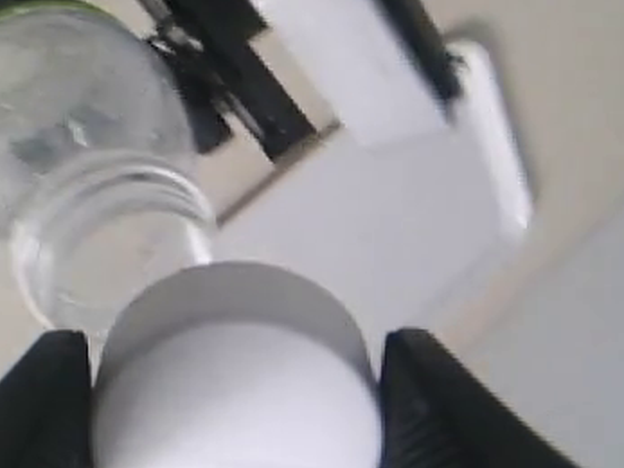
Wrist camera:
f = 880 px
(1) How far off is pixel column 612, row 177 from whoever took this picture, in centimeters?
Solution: ~69.2 centimeters
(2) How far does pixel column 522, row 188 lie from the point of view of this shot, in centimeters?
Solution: ~61.9 centimeters
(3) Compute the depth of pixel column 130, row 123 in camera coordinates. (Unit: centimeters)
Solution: ~20.2 centimeters
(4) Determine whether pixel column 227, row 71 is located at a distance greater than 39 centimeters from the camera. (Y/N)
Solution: N
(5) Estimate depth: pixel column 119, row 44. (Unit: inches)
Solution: ~8.4 inches
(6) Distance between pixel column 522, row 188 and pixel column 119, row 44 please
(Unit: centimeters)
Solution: ~44.9 centimeters
